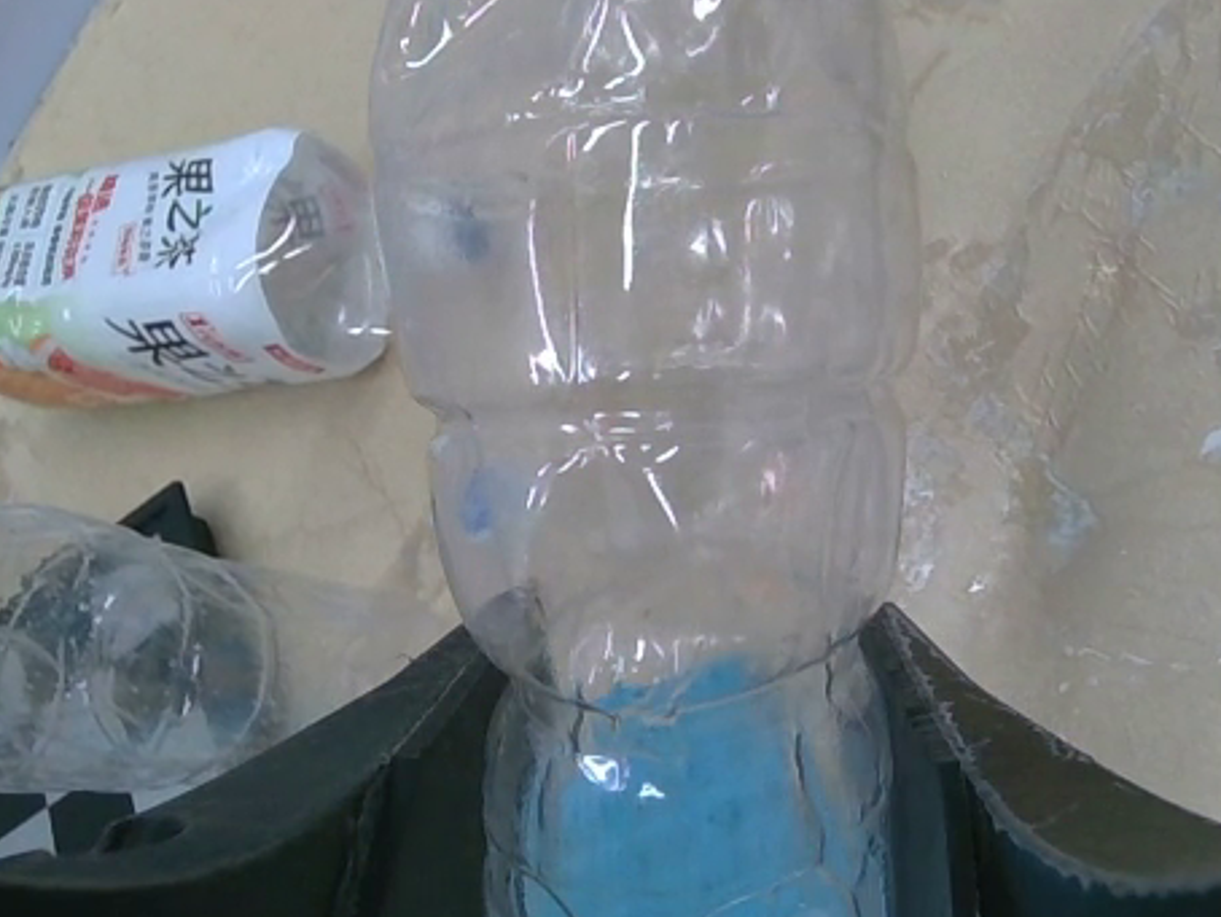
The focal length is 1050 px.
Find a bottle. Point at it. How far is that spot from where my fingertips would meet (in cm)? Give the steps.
Where the fingertips would meet: pixel (698, 617), depth ≈ 14.8 cm
Bottle: pixel (60, 652), depth ≈ 21.3 cm
Ahead = object depth - fingertip depth = 21.3 - 14.8 = 6.5 cm
Right of the fingertips ≈ -13.5 cm
Down from the fingertips ≈ 1.8 cm
Distance = sqrt(ahead^2 + right^2 + down^2) = sqrt(6.5^2 + (-13.5)^2 + 1.8^2) = 15.1 cm
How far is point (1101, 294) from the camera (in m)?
0.316
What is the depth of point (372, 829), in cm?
7.8
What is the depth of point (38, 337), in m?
0.373
